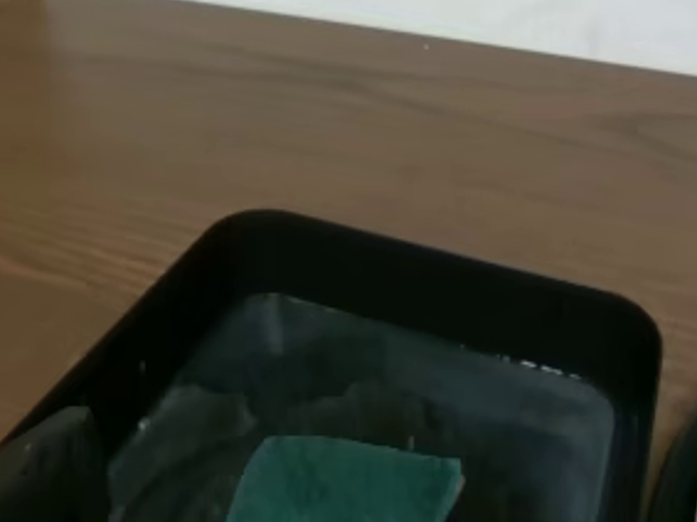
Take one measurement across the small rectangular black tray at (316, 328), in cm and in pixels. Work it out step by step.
True span ≈ 21.5 cm
Opposite edges: (33, 412), (651, 412)
Apparent span = 651 − 33 = 618 px
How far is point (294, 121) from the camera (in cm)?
50.9
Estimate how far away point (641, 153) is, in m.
0.488
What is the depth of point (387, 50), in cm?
61.0
